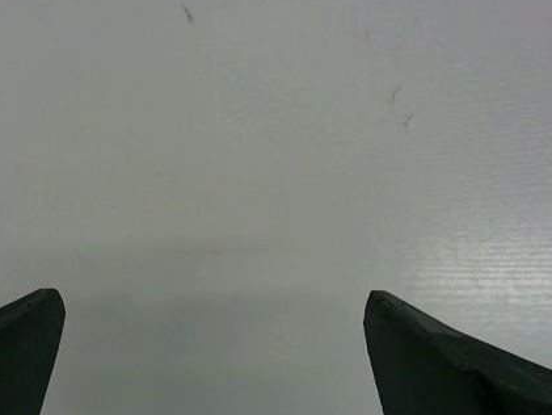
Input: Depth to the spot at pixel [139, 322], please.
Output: 0.297 m
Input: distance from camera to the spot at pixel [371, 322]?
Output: 0.145 m
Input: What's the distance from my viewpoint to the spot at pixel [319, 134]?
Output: 0.300 m
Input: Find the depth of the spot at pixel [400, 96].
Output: 0.298 m
